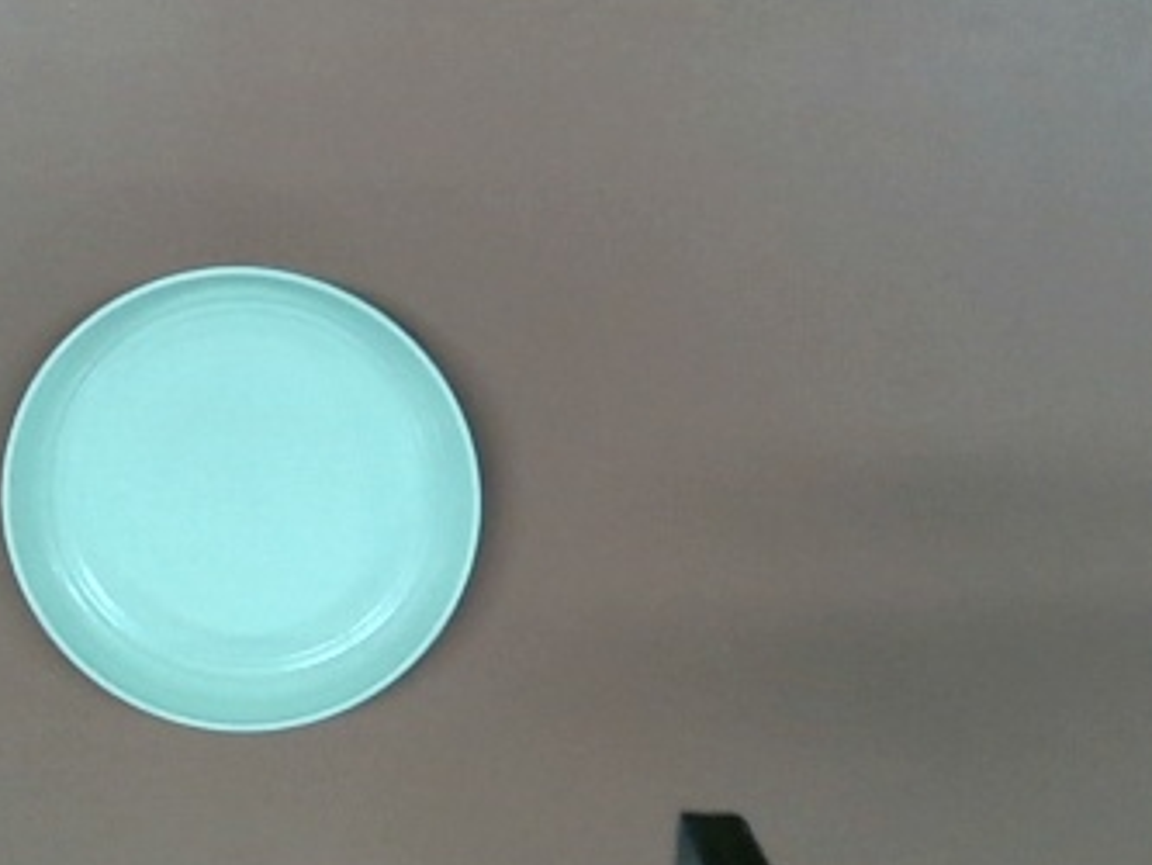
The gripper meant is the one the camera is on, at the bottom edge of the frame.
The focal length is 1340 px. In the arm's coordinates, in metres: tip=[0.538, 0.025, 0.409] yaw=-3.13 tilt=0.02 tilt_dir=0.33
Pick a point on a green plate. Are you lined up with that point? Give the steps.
Green plate: pixel (243, 496)
Going straight down, the gripper lands at: (367, 378)
Offset right in the picture ≈ -0.055 m
Offset up in the picture ≈ -0.051 m
Picture right, in the arm's axes = (cos(yaw), sin(yaw)) = (cos(-3.13), sin(-3.13)) = (-1.000, -0.012)
Picture up, in the arm's axes = (-sin(yaw), cos(yaw)) = (0.012, -1.000)
Move = offset right * picture right + offset up * picture up = -0.055 * (-1.000, -0.012) + (-0.051) * (0.012, -1.000) = (0.054, 0.052) m
Target = tip + move = (0.538, 0.025) + (0.054, 0.052) = (0.592, 0.077) m
Distance to move = sqrt(0.054^2 + 0.052^2) = 0.075 m
Lined up (within 0.02 m)? 0.075 >= 0.02, so no
